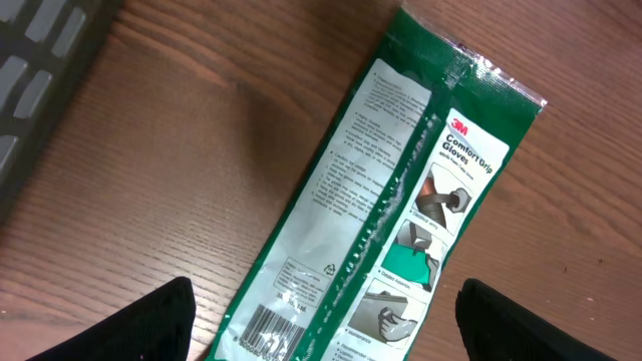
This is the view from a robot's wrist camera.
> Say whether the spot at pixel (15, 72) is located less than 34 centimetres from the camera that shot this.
Yes
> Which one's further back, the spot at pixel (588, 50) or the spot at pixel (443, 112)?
The spot at pixel (588, 50)
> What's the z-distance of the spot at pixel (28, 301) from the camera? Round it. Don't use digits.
Twenty-one centimetres
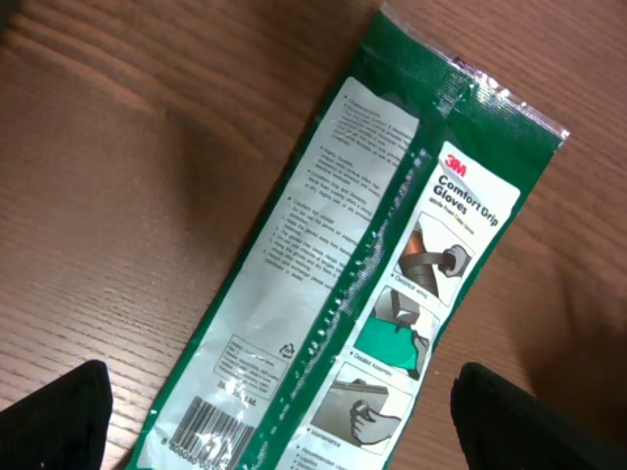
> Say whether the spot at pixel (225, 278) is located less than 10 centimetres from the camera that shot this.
No
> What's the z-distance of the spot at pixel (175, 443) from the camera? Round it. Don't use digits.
Twenty-one centimetres
